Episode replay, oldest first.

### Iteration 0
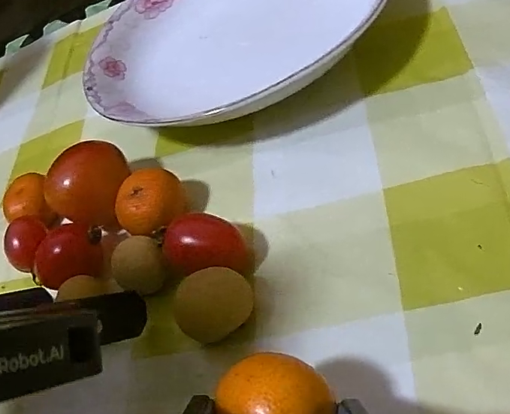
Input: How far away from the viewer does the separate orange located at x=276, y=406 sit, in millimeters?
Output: ~128 mm
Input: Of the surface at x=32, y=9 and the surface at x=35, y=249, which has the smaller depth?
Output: the surface at x=35, y=249

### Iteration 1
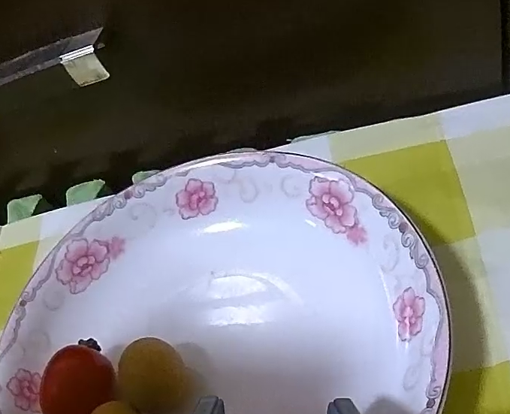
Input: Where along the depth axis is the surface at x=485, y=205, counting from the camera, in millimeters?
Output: ~224 mm
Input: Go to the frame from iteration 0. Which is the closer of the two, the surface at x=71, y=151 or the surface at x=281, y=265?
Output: the surface at x=281, y=265
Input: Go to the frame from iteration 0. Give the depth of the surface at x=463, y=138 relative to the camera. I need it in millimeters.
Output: ~224 mm
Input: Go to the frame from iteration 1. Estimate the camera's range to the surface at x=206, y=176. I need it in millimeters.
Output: ~249 mm
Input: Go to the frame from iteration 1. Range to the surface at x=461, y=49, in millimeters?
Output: ~245 mm
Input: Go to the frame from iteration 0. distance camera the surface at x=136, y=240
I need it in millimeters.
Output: ~234 mm
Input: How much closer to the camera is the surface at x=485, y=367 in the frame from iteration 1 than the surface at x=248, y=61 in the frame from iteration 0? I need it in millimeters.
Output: 117 mm
